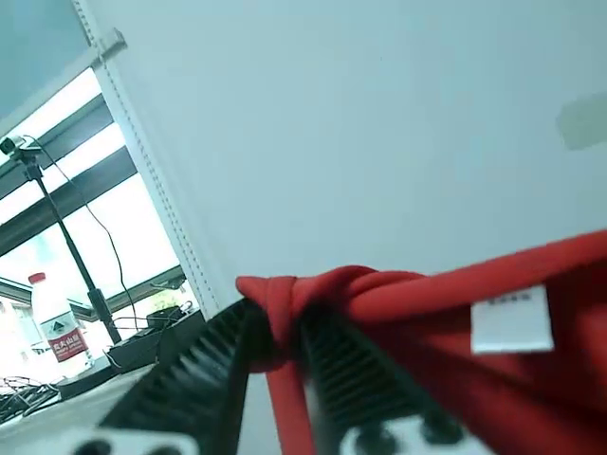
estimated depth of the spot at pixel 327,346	10.7 cm
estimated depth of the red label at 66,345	81.2 cm
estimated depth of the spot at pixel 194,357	10.0 cm
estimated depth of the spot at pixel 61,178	118.3 cm
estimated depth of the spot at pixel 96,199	134.0 cm
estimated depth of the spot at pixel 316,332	11.4 cm
